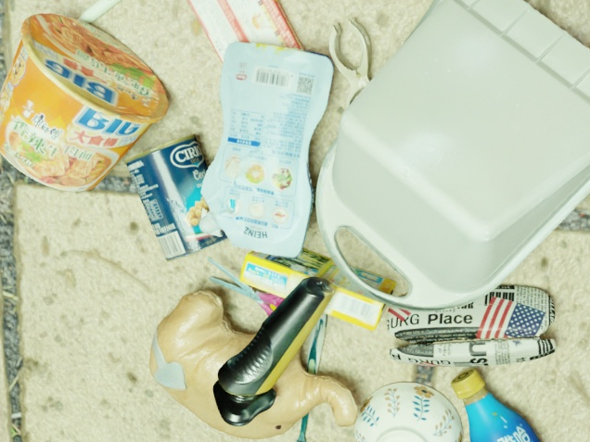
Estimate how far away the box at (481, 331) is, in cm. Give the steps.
Edge pixels: (389, 331), (554, 315)
Real span: about 16.1 cm
Span in pixels = sqrt((554 - 389)^2 + (331 - 315)^2) = 166 px
Focal length: about 850 px
Depth = focal length * real span / span in pixels = 850 * 16.1 / 166 = 82.4 cm
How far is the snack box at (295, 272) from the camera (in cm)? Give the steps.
Edge pixels: (245, 256), (384, 306)
Real span: about 14.5 cm
Span in pixels = sqrt((384 - 245)^2 + (306 - 256)^2) = 148 px
Depth = focal length * real span / span in pixels = 850 * 14.5 / 148 = 83.3 cm
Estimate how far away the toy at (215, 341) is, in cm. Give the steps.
Edge pixels: (179, 300), (353, 424)
Real span: about 22.2 cm
Span in pixels = sqrt((353 - 179)^2 + (424 - 300)^2) = 214 px
Depth = focal length * real span / span in pixels = 850 * 22.2 / 214 = 88.2 cm
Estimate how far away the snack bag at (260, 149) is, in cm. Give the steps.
Edge pixels: (281, 46), (247, 250)
Real span: about 19.3 cm
Span in pixels = sqrt((281 - 247)^2 + (250 - 46)^2) = 207 px
Depth = focal length * real span / span in pixels = 850 * 19.3 / 207 = 79.3 cm
